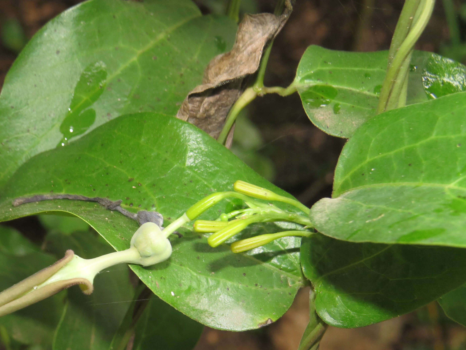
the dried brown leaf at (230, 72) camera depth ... 15.8 centimetres
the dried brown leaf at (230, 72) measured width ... 1.1 centimetres
